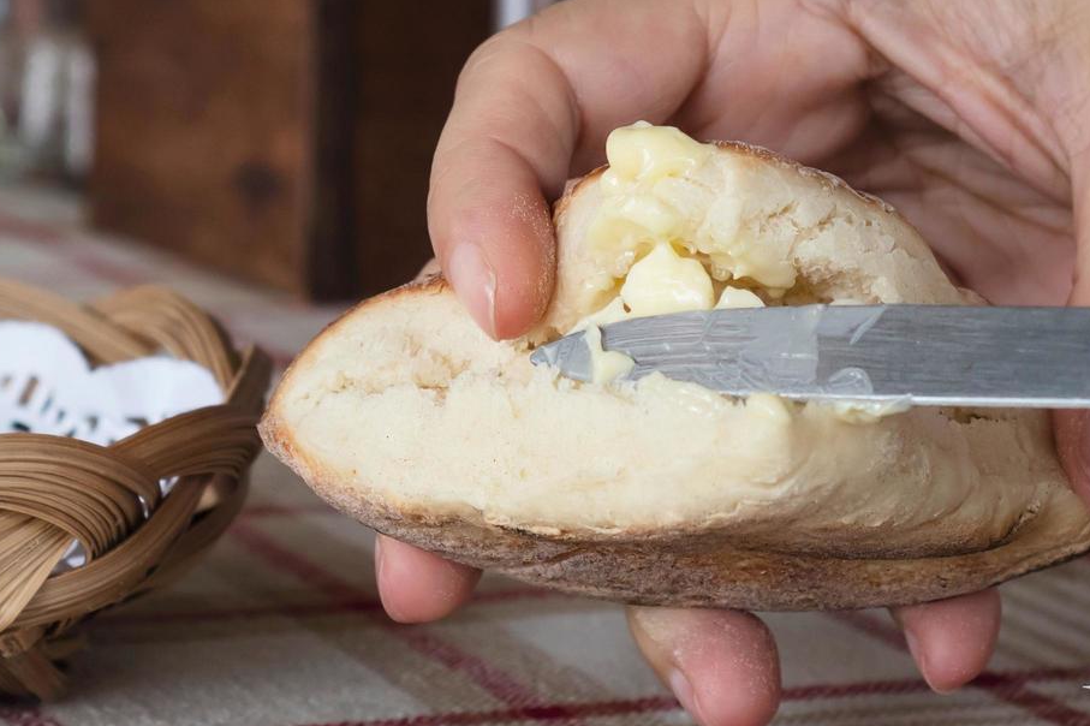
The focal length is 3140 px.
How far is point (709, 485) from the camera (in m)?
0.461
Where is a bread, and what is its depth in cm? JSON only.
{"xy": [677, 441], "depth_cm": 46.3}
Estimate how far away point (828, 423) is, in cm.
45.8
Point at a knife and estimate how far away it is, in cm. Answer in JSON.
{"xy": [916, 355], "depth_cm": 44.8}
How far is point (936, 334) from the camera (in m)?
0.447
